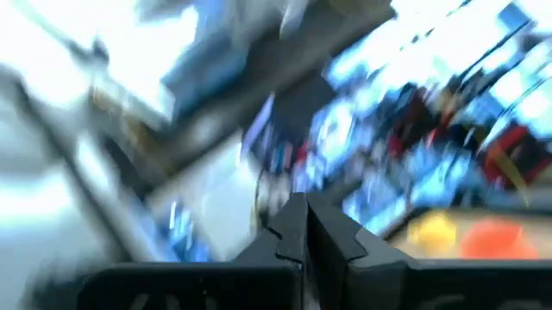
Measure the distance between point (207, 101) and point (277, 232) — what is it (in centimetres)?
205.5

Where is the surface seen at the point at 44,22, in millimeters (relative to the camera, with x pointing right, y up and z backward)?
(-1607, 898, -1879)

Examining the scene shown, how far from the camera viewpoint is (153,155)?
1918mm

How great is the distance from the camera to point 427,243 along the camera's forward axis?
599 mm

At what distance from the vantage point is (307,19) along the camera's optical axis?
85.30 inches

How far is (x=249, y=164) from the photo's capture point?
1.94 metres

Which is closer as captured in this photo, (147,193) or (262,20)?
(147,193)

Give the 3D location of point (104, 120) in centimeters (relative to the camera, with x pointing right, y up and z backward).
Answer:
(-122.3, 23.9, -192.2)

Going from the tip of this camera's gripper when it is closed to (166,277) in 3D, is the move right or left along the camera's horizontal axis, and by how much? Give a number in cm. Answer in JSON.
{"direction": "left", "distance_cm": 2.5}

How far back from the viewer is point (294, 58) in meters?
2.09

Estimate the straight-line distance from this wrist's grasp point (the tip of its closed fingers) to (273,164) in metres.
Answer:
1.83

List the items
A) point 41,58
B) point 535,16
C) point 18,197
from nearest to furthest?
point 18,197 < point 41,58 < point 535,16

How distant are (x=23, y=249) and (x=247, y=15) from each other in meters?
2.03

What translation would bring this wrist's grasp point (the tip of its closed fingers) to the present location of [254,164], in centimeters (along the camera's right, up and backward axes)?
(-19.5, -4.6, -182.4)

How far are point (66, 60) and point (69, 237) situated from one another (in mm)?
1195

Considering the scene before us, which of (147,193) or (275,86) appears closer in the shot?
(147,193)

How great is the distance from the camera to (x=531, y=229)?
1.519 ft

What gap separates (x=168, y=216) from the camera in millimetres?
1844

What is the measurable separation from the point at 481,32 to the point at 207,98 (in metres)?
2.10

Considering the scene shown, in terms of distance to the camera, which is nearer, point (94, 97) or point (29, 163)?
point (29, 163)

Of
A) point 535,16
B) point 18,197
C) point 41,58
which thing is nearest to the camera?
point 18,197

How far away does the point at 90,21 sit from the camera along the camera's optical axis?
2013 mm

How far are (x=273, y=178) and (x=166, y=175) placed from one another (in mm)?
726

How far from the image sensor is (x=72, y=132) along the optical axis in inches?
73.30

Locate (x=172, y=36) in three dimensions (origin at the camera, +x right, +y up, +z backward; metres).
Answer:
(-0.815, 0.891, -2.085)

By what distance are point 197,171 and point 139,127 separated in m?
0.52

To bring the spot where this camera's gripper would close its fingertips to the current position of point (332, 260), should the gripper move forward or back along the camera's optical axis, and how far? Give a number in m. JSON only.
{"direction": "back", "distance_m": 0.038}
